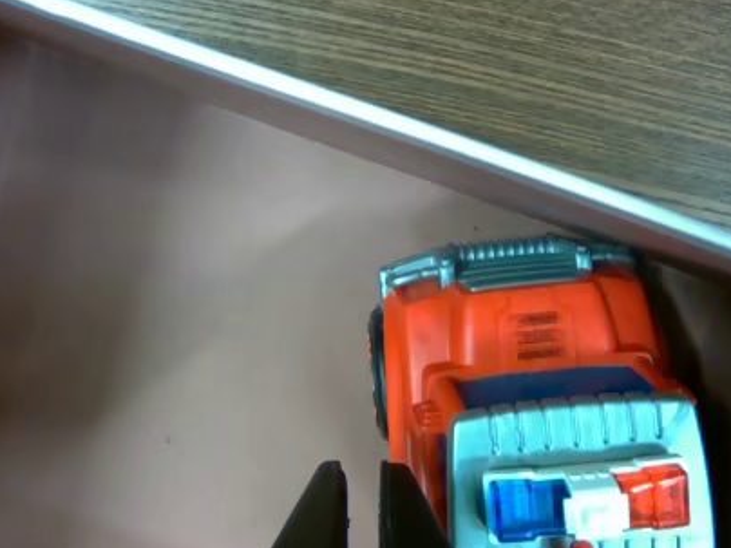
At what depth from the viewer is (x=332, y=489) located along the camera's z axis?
8.1cm

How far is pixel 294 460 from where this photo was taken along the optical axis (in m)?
0.16

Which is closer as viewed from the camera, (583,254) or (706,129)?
(583,254)

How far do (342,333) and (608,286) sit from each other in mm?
68

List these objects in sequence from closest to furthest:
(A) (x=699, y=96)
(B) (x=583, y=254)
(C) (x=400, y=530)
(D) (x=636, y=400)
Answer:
(C) (x=400, y=530) → (D) (x=636, y=400) → (B) (x=583, y=254) → (A) (x=699, y=96)

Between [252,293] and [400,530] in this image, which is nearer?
[400,530]

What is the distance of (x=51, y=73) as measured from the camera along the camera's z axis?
0.15 m

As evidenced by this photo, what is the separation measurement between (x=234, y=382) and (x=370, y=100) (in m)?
0.08

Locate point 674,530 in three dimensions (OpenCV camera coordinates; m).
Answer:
(0.051, 0.043, 0.096)

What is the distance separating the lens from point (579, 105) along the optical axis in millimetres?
148

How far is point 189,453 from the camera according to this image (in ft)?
0.54

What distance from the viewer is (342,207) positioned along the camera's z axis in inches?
6.01

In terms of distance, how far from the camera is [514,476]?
0.10 meters

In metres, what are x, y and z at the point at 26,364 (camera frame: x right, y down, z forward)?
(-0.093, 0.025, 0.160)

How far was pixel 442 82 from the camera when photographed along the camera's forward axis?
147 millimetres

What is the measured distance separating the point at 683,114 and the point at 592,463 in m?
0.10

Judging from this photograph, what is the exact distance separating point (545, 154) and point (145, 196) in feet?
0.34

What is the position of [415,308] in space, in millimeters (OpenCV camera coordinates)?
(11, 7, 126)

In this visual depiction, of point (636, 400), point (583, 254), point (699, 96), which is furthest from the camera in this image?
point (699, 96)

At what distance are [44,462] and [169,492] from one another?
0.04 meters

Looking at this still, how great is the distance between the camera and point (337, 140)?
14.8 centimetres
